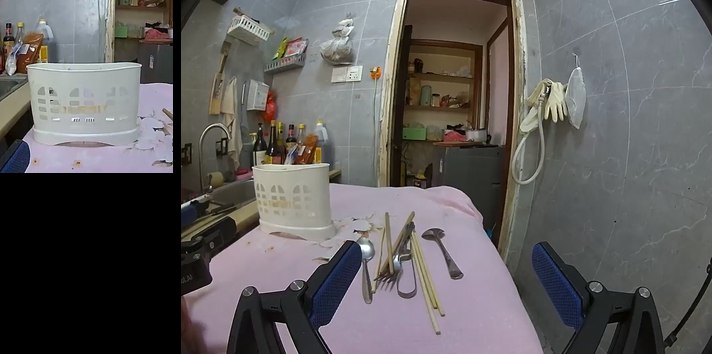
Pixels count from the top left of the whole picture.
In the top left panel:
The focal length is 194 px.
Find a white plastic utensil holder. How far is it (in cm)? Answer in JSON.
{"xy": [85, 101], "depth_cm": 28.6}
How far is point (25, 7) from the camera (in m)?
0.896
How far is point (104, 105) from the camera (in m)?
0.291
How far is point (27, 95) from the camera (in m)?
0.528
